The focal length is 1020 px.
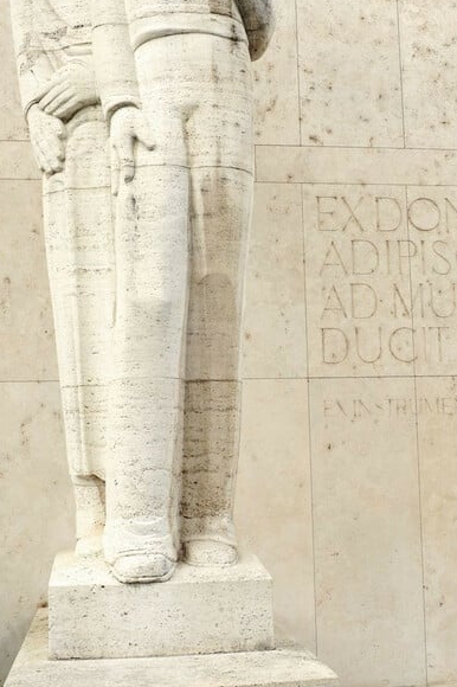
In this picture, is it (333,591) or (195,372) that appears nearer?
(195,372)

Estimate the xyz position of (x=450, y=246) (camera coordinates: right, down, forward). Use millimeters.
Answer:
(1216, -528, 5565)

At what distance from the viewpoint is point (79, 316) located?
3778mm

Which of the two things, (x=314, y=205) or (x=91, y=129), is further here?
(x=314, y=205)

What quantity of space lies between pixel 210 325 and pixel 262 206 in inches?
77.0

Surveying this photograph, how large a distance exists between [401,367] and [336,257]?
2.25 feet

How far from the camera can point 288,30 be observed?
559 cm

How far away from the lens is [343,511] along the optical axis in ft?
17.5

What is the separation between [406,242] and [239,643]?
284 cm

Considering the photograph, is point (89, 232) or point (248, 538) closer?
point (89, 232)

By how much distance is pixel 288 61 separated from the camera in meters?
5.57

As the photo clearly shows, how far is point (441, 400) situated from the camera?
17.9ft

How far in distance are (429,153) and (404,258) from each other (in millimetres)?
615

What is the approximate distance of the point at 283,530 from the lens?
17.3ft

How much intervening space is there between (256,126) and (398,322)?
1.31 metres

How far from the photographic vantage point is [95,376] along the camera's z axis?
3778mm

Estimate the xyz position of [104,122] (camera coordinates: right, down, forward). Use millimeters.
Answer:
(-446, -799, 3733)

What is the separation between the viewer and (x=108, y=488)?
11.5 feet

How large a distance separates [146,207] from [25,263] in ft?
6.35

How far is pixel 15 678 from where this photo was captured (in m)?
3.11

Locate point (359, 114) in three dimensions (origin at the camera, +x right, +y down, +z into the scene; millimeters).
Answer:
(717, -1253, 5589)
